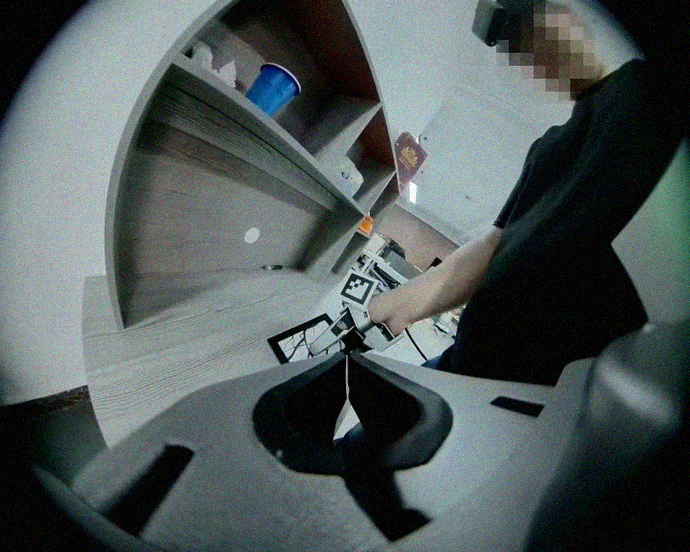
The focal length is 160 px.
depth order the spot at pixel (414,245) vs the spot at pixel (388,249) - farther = The spot at pixel (414,245)
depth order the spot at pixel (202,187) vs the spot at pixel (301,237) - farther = The spot at pixel (301,237)
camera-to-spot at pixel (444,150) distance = 210 cm
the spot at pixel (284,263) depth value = 63 cm
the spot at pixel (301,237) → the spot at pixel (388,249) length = 277 cm
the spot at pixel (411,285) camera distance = 30 cm
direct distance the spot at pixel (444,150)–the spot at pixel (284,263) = 319 cm
